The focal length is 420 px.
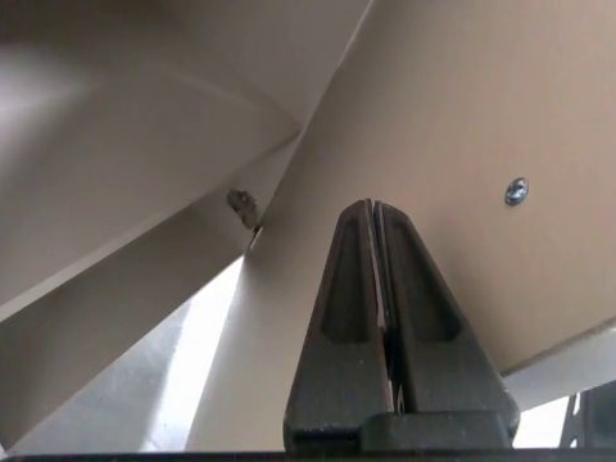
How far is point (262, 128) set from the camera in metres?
0.448

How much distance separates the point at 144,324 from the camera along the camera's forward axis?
57.1 centimetres

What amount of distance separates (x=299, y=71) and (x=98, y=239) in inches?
10.29

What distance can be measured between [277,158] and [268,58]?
0.117 m

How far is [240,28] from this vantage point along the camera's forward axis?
454 millimetres

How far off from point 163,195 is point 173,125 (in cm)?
8.5

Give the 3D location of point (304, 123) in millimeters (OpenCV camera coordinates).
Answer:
(-3, -121, 475)

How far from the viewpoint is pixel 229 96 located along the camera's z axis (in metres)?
0.455

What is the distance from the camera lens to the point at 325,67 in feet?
1.389

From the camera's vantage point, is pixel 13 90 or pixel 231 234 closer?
pixel 13 90

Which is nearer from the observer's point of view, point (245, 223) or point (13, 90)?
point (13, 90)

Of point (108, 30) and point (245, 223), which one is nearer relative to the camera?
point (108, 30)

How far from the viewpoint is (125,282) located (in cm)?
59.2

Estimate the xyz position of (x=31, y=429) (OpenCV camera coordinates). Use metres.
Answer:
(-0.294, 0.212, 0.462)

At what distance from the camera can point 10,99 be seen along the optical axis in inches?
13.65

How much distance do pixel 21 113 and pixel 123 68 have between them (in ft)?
0.356

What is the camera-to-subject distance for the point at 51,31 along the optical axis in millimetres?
411

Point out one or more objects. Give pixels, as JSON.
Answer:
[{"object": "door", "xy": [549, 153]}]
